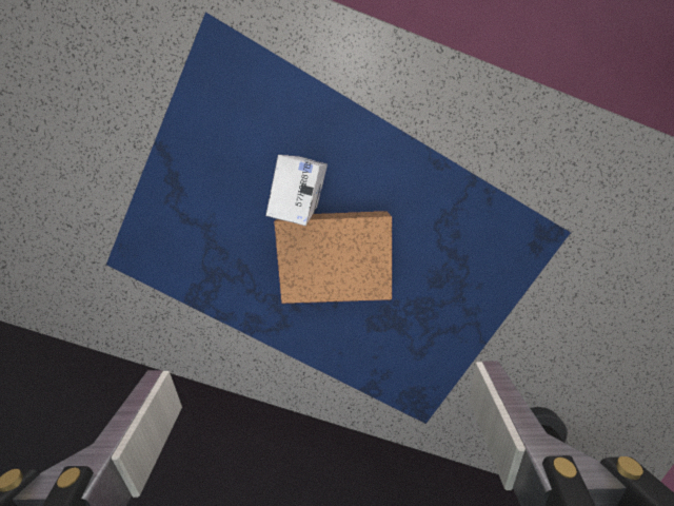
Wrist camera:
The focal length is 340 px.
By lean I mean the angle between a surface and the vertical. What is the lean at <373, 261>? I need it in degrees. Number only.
90
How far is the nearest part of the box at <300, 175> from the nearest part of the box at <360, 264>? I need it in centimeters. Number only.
1.2
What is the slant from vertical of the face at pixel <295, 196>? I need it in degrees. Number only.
90
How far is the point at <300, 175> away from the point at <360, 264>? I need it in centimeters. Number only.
17.8
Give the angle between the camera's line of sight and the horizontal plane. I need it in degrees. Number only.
75
